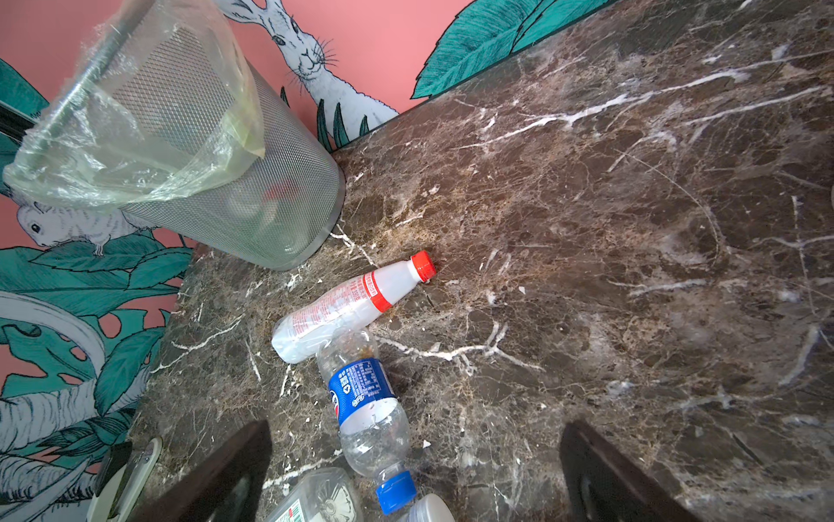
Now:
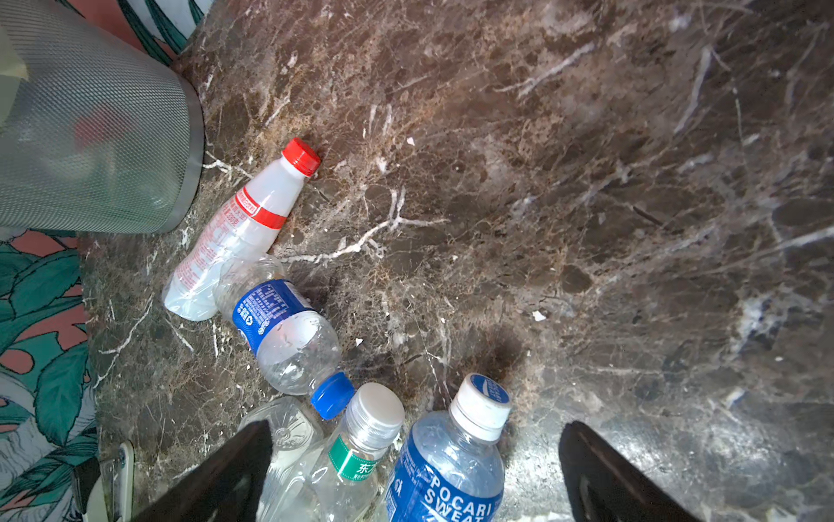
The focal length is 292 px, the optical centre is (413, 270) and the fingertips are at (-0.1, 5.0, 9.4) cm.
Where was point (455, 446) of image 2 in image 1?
out of view
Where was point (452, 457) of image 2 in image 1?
out of view
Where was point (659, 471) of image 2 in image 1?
out of view
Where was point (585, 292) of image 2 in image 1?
[673, 497]
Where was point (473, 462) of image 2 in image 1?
out of view
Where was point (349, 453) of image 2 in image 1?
out of view
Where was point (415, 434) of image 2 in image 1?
out of view
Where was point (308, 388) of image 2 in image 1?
[369, 471]
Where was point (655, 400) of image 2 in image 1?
out of view
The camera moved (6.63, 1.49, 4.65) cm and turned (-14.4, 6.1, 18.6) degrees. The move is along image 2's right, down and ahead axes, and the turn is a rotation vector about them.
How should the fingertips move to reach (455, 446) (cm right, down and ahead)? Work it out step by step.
In image 1: out of view, so can't triangulate
Depth ≈ 16.4 cm
Right of the camera ≈ 2.4 cm
Down from the camera ≈ 9.2 cm
From the fingertips = (right, down, depth) − fingertips = (2.4, 9.2, 16.4) − (-0.1, 5.0, 9.4) = (2.5, 4.2, 7.0) cm
Between the fingers? no
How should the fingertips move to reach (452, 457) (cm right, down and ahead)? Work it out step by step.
In image 1: out of view, so can't triangulate
Depth ≈ 16.1 cm
Right of the camera ≈ 2.2 cm
Down from the camera ≈ 9.6 cm
From the fingertips = (right, down, depth) − fingertips = (2.2, 9.6, 16.1) − (-0.1, 5.0, 9.4) = (2.3, 4.6, 6.7) cm
Between the fingers? no
